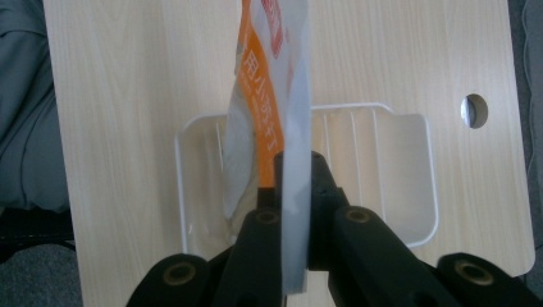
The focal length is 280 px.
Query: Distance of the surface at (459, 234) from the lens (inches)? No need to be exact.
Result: 15 in.
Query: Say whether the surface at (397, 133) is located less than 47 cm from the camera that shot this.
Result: Yes.
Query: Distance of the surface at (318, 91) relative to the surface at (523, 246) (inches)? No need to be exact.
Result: 16 in.
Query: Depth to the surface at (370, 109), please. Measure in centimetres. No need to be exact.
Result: 29 cm.
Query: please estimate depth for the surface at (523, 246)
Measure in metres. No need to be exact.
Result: 0.42 m.
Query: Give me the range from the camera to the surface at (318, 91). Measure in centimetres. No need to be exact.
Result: 34 cm.
